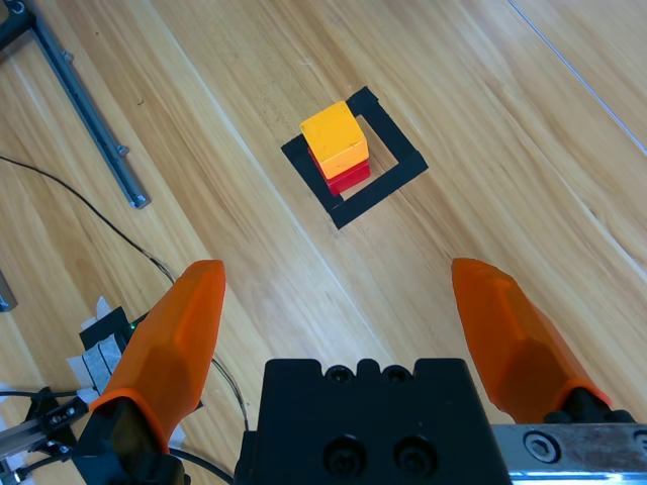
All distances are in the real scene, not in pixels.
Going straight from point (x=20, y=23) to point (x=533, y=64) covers 53 centimeters.
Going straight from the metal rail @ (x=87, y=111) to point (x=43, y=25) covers 12 centimeters.
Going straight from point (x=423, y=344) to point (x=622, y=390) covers 17 centimeters.
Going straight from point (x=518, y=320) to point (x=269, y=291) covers 30 centimeters.
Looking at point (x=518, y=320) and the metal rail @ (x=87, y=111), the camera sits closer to point (x=518, y=320).
